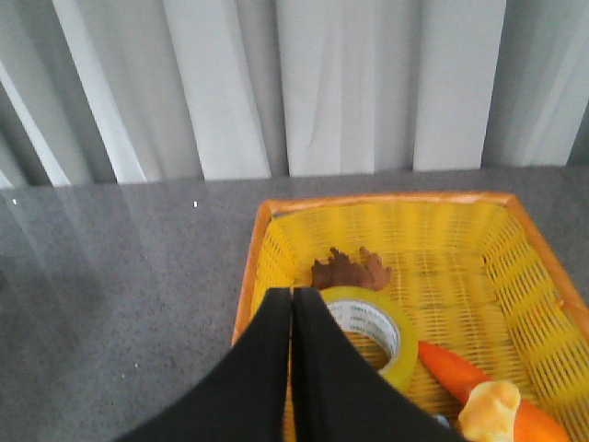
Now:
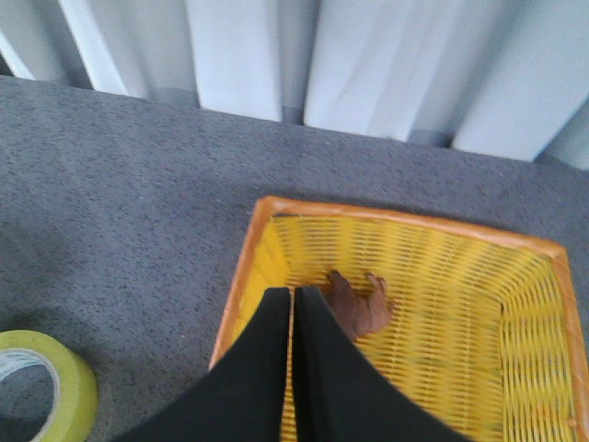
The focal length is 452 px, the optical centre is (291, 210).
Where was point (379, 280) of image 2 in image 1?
[373, 254]
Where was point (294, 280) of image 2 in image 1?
[299, 270]
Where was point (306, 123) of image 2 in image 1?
[291, 174]
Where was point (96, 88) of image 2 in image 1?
[120, 181]
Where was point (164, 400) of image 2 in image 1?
[203, 376]
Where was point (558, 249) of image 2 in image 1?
[508, 196]
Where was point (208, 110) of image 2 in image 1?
[212, 180]
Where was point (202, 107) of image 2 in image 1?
[207, 178]
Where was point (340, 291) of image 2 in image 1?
[341, 259]
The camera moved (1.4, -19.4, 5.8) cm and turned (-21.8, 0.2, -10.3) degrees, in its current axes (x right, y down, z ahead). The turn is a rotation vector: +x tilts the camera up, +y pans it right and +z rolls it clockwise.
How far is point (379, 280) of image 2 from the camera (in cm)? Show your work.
Match in image 1: (373, 254)
Lens distortion: small
With the camera's turn undone = (373, 254) rotated by (21.8, -0.2, 10.3) degrees = (380, 94)
Disparity in y = 94 - 280 = -186 px
Pixels from centre = 94 - 210 = -116 px
Depth = (focal length × move down - pixels from centre × move ahead) / disparity = (452 × (-19.4) - (-116) × 5.8) / (-186) = (-8768.8 - (-672.8)) / (-186) = -8096 / (-186) = 43.5 cm
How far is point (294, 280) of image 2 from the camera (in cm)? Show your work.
Match in image 1: (299, 270)
Lens distortion: small
With the camera's turn undone = (299, 270) rotated by (21.8, -0.2, 10.3) degrees = (302, 97)
Disparity in y = 97 - 280 = -183 px
Pixels from centre = 97 - 210 = -113 px
Depth = (focal length × move down - pixels from centre × move ahead) / disparity = (452 × (-19.4) - (-113) × 5.8) / (-183) = (-8768.8 - (-655.4)) / (-183) = -8113.4 / (-183) = 44.3 cm
